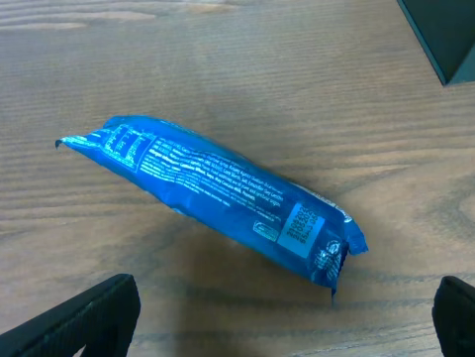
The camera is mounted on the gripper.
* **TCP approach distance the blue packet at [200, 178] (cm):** 8.7
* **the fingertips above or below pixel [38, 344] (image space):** above
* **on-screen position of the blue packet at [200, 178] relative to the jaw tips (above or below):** above
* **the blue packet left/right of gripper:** left
